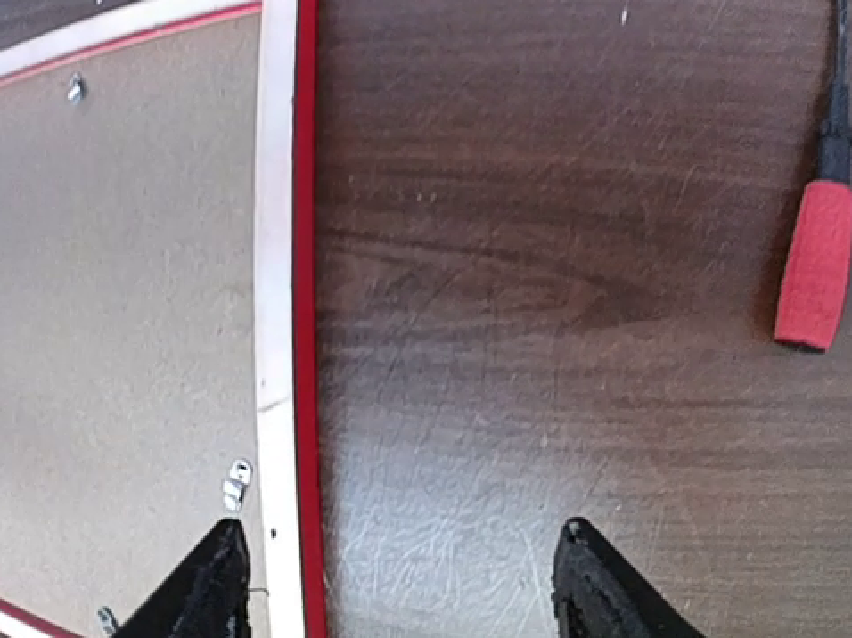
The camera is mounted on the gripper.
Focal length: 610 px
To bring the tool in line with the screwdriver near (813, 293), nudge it right.
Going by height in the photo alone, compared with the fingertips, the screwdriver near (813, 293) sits higher.
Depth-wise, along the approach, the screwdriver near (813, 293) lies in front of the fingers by 0.077 m.
